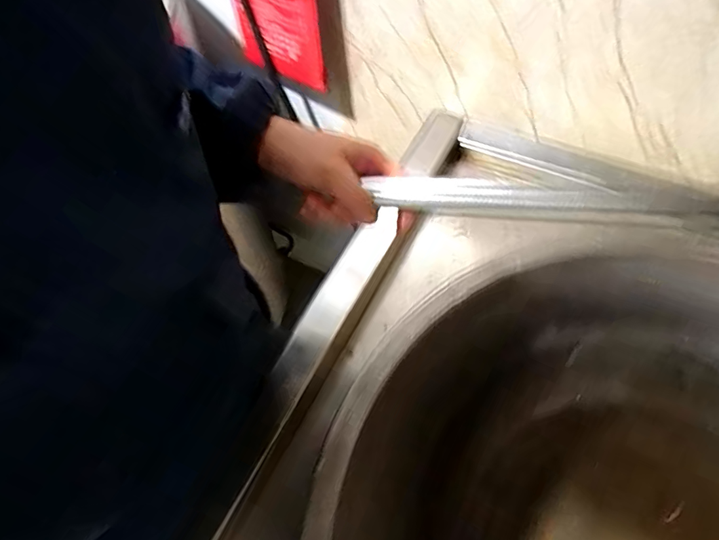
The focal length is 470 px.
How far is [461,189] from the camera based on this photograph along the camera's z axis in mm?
341

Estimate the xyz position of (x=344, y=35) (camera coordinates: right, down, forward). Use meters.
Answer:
(-0.024, -0.378, 0.744)

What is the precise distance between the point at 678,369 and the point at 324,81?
679 millimetres

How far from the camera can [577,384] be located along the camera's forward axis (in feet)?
2.122

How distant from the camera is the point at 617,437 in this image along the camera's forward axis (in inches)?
25.28

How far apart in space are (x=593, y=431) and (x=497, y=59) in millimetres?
532

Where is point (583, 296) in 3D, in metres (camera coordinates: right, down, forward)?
(0.299, 0.035, 0.617)

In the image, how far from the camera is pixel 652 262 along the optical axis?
1.906 feet

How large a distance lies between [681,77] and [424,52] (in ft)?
1.102

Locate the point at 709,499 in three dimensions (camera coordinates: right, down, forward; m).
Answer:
(0.459, 0.300, 0.610)

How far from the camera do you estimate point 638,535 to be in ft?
2.027

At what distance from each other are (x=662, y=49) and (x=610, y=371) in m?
0.411

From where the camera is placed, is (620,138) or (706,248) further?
(620,138)

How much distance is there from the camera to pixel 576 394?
648 millimetres

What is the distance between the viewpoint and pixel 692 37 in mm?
500

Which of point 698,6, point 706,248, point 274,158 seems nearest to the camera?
point 274,158

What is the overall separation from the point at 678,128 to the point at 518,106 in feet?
0.671

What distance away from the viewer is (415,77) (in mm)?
730

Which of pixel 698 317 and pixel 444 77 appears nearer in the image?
pixel 698 317

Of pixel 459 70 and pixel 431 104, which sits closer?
pixel 459 70

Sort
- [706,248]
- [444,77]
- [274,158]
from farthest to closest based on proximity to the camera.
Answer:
[444,77] → [706,248] → [274,158]

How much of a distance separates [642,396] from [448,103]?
51.1 cm

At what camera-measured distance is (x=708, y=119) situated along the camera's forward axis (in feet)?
1.787
